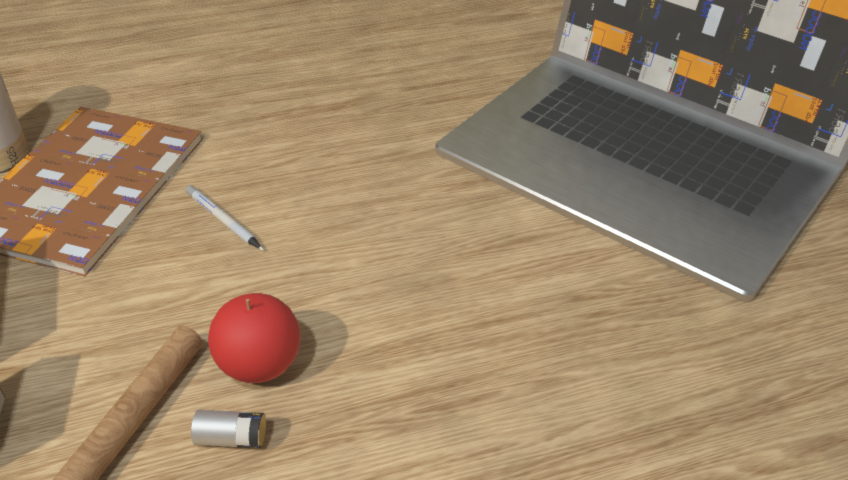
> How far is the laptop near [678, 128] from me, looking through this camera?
93.4 cm
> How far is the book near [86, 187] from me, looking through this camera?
85.5 cm
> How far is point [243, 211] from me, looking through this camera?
84.7 cm
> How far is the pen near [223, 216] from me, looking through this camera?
82.8 cm
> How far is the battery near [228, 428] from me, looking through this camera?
63.2 cm
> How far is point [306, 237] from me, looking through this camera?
82.0 cm
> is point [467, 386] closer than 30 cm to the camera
No
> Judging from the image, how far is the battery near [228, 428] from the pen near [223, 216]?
25.8 cm
